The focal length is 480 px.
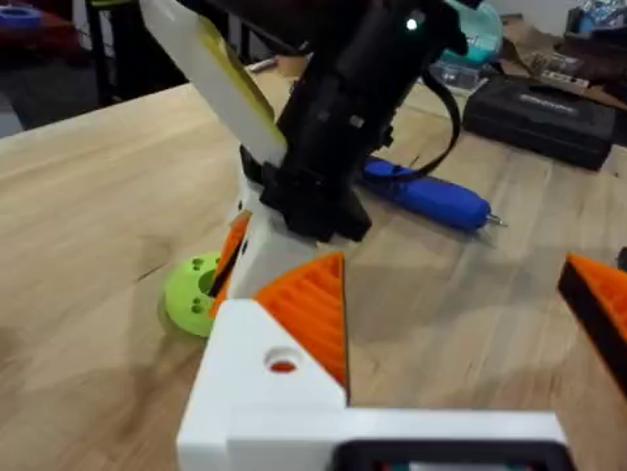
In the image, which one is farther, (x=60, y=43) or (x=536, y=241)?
(x=60, y=43)

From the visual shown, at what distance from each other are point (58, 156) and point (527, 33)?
1.57m

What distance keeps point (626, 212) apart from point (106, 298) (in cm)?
64.3

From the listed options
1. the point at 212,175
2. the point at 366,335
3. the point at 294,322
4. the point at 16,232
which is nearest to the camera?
the point at 294,322

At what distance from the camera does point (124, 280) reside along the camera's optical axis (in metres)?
0.42

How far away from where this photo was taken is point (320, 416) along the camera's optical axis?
0.10 metres

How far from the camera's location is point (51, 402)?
1.033 ft

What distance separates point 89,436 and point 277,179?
197mm

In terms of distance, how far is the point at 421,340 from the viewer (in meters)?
0.39

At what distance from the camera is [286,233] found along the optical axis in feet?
0.87

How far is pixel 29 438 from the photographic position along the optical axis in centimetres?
29.4

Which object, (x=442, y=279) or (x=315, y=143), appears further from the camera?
(x=442, y=279)

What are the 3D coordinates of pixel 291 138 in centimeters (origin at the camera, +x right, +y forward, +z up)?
(-1.2, 26.6, 5.4)

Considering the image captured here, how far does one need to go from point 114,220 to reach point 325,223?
30.7 centimetres

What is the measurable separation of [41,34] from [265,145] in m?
3.09

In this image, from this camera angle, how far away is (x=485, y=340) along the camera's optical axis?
0.40m

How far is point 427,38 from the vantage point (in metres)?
0.24

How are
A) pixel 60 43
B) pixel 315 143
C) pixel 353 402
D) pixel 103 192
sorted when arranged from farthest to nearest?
pixel 60 43 > pixel 103 192 > pixel 353 402 > pixel 315 143

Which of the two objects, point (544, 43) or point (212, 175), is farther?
point (544, 43)

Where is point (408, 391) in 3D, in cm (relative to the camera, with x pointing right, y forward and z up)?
(7.0, 34.6, -11.5)

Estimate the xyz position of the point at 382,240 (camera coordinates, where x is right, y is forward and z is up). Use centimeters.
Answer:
(7.4, 50.9, -0.5)

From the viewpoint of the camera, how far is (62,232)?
0.46 m

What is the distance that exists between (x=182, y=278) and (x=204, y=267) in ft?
0.07
